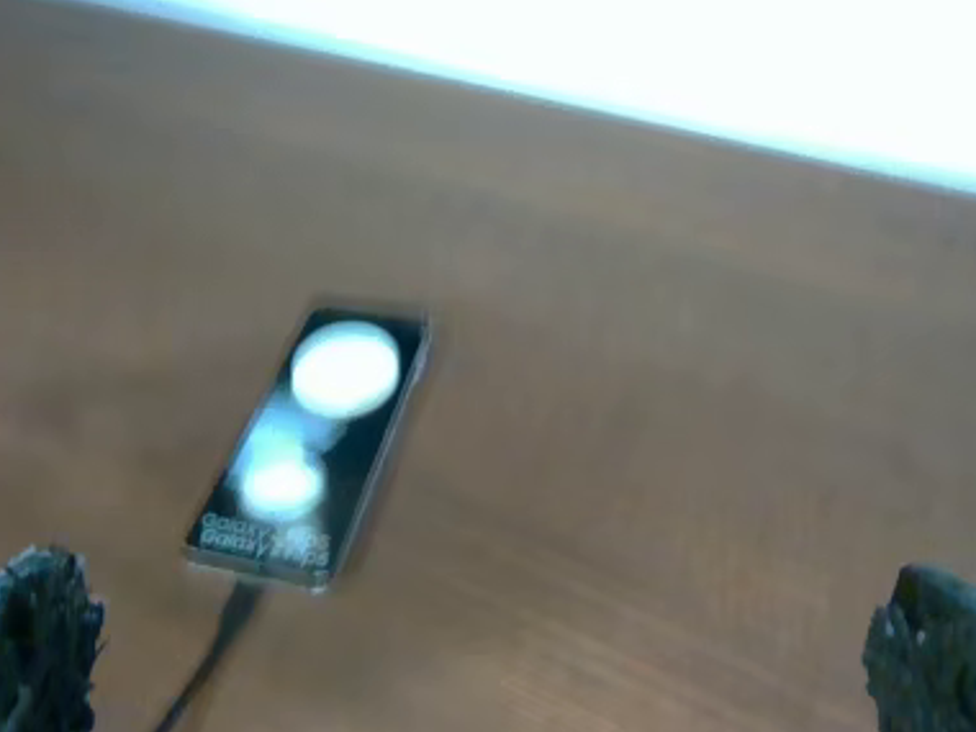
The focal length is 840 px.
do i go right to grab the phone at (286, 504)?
No
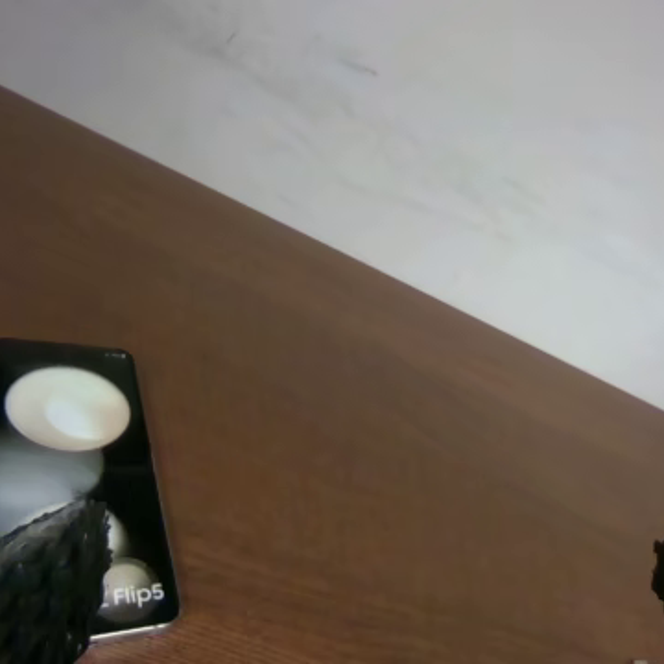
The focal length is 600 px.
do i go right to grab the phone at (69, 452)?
No
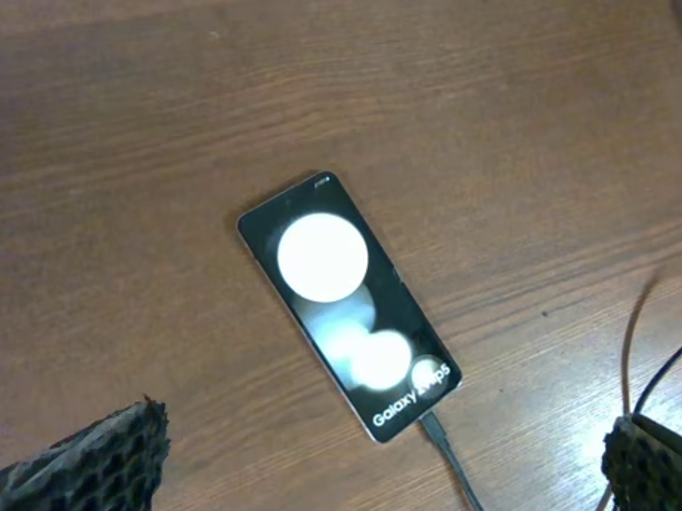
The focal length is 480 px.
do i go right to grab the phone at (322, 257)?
No
